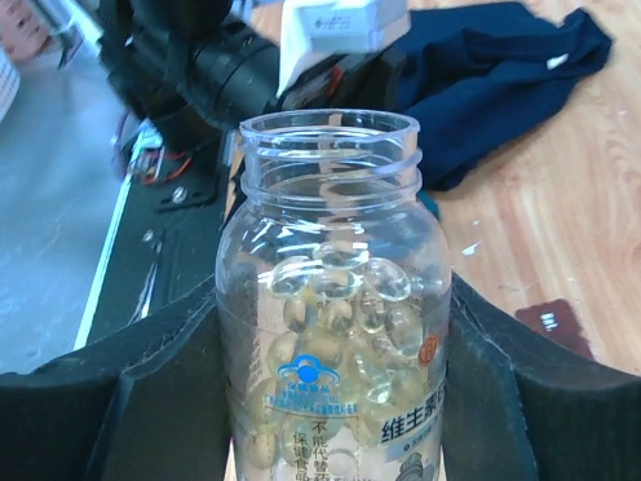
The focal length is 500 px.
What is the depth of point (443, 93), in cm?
45.1
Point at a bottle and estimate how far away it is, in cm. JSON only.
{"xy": [335, 274], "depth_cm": 8.6}
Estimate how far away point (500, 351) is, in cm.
8.1
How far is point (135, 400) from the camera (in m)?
0.07
